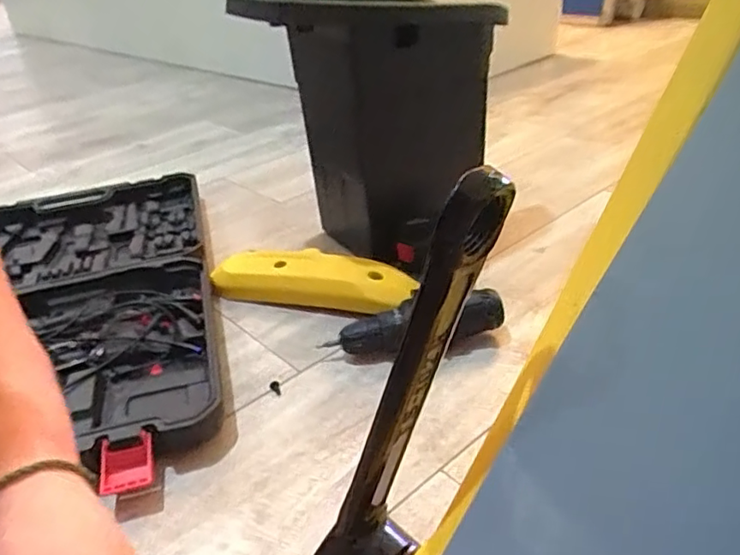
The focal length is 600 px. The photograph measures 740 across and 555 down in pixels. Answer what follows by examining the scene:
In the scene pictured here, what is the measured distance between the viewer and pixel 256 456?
22.49 inches

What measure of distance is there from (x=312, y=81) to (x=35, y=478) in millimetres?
722

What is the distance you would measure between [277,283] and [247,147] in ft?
2.22

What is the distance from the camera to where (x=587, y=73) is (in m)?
1.64

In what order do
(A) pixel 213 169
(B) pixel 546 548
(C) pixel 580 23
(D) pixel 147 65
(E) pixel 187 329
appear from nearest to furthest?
(B) pixel 546 548 < (E) pixel 187 329 < (A) pixel 213 169 < (C) pixel 580 23 < (D) pixel 147 65

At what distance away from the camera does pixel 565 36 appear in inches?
89.17

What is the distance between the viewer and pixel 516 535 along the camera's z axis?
0.10m

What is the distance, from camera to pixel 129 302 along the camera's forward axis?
2.509ft

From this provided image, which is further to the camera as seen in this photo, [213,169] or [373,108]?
[213,169]

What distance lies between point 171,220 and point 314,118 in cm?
30.0

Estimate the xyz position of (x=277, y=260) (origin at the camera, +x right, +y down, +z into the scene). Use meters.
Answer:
(-0.123, -0.022, 0.805)

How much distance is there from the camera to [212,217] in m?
1.05

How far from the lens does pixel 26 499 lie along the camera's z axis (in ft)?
0.54

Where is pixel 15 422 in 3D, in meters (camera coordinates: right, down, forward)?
(-0.106, 0.044, 0.181)

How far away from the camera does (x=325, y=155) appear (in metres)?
0.93

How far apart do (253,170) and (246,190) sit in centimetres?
10.5

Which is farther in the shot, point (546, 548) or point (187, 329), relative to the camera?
point (187, 329)

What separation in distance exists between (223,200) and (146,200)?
13.5 centimetres

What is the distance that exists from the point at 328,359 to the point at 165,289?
0.865 ft

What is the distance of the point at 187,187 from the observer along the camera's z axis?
1.07 m

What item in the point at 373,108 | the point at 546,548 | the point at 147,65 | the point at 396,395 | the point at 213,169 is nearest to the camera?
the point at 546,548

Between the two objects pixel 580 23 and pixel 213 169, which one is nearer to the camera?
pixel 213 169

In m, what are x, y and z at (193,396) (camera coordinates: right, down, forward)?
(-0.189, 0.128, 0.645)
